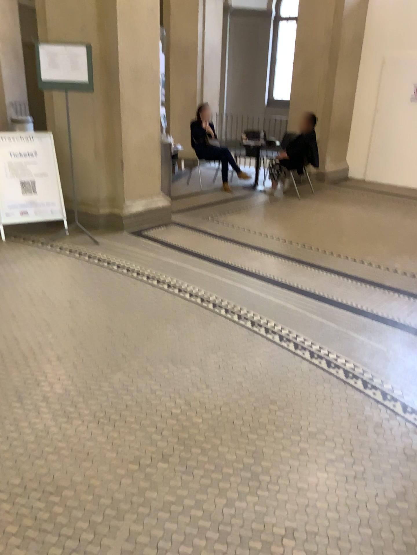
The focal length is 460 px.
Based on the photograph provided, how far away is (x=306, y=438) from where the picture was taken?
2.18m

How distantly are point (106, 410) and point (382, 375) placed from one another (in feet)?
5.09

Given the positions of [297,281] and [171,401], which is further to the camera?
[297,281]

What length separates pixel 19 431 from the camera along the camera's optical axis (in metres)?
2.16

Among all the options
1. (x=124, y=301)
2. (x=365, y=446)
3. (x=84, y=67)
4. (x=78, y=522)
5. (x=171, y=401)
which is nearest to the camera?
(x=78, y=522)

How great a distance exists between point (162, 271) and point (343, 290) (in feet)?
4.99

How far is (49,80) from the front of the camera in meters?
4.18

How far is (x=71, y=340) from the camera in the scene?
2.90 meters

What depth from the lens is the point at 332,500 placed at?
6.07 ft

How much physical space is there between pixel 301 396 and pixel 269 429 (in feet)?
1.08

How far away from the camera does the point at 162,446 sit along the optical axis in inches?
82.4

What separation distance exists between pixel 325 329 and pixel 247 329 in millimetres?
535

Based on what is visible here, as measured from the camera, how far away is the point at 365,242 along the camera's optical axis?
4797 mm

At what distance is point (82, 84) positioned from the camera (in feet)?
13.8

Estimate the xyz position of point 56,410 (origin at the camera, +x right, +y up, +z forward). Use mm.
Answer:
(-760, -666, 2299)

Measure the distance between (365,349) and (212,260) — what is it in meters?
1.80

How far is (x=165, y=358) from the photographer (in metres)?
2.77

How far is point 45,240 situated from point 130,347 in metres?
2.29

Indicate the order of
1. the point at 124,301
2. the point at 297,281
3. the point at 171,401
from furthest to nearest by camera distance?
1. the point at 297,281
2. the point at 124,301
3. the point at 171,401

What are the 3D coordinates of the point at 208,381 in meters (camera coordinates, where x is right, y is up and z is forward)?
(0.00, -0.59, 2.57)

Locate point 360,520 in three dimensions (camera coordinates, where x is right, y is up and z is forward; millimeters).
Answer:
(579, -938, 1772)

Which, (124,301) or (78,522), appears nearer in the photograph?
(78,522)

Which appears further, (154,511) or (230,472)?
(230,472)
